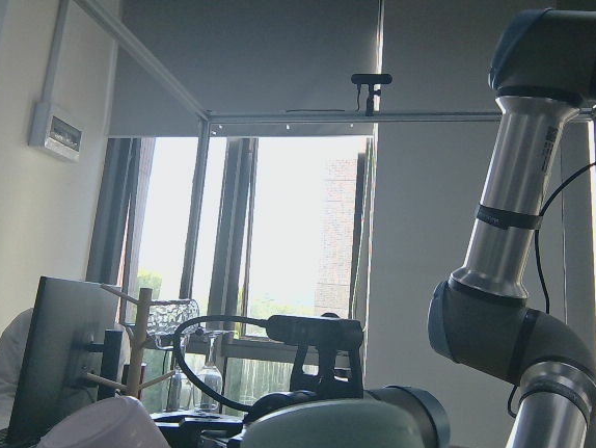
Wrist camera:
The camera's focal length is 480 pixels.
Operator: Depth to the spot at [49, 201], please. Use m. Return JSON.
Robot: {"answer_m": 2.66}
Operator: distance camera the spot at [394, 415]
Use m. Return JSON.
Robot: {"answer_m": 0.15}
Operator: Give the depth of the spot at [304, 122] relative to the camera. Use m. Return JSON.
Robot: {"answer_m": 1.52}
